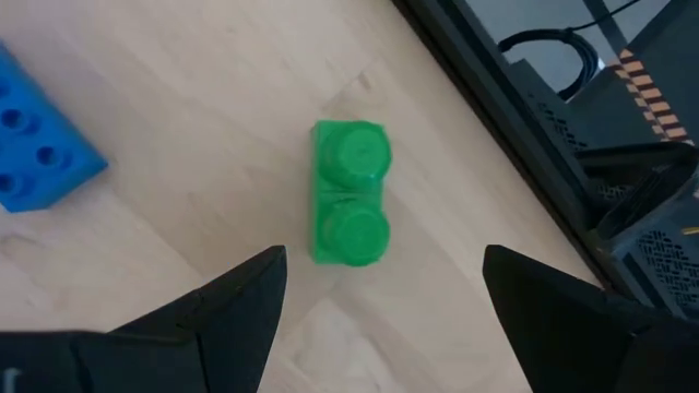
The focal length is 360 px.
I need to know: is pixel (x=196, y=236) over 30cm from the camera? Nope.
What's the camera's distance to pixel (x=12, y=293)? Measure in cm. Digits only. 14.1
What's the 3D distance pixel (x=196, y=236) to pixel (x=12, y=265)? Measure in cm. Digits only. 7.0
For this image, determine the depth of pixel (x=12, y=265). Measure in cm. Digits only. 14.0
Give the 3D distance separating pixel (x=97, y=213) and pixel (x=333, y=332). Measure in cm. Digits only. 11.7
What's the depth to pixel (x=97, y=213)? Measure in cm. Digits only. 14.7
